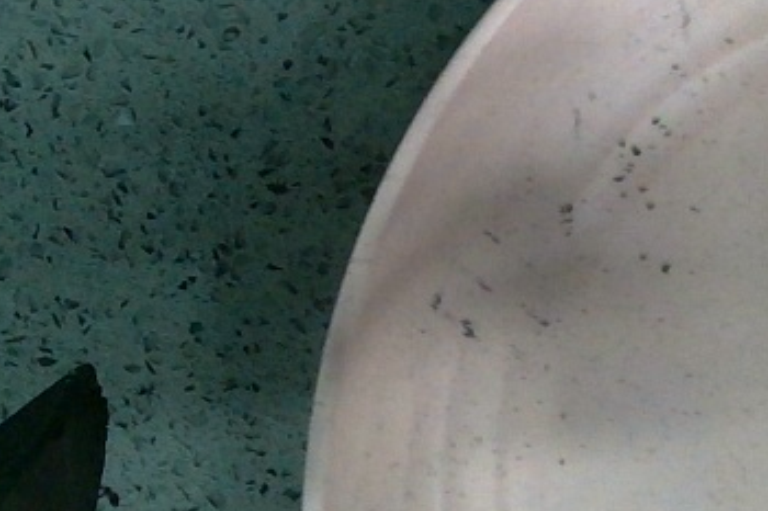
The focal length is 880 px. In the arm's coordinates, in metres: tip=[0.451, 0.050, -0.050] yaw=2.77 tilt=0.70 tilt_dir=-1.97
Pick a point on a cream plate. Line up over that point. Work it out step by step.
Cream plate: pixel (753, 148)
Going straight down, the gripper lands at: (434, 394)
Gap right in the image ≈ 0.054 m
Gap up in the image ≈ 0.041 m
Image right, in the arm's axes = (cos(yaw), sin(yaw)) = (cos(2.77), sin(2.77)) = (-0.932, 0.363)
Image up, in the arm's axes = (-sin(yaw), cos(yaw)) = (-0.363, -0.932)
Move = gap right × image right + gap up × image up = 0.054 × (-0.932, 0.363) + 0.041 × (-0.363, -0.932) = (-0.065, -0.019) m
Goal = tip + move = (0.451, 0.050) + (-0.065, -0.019) = (0.386, 0.031) m
Length of the move = √((-0.065)² + (-0.019)²) = 0.068 m
Lined up before moving (within 0.02 m)? 0.068 ≥ 0.02, so no
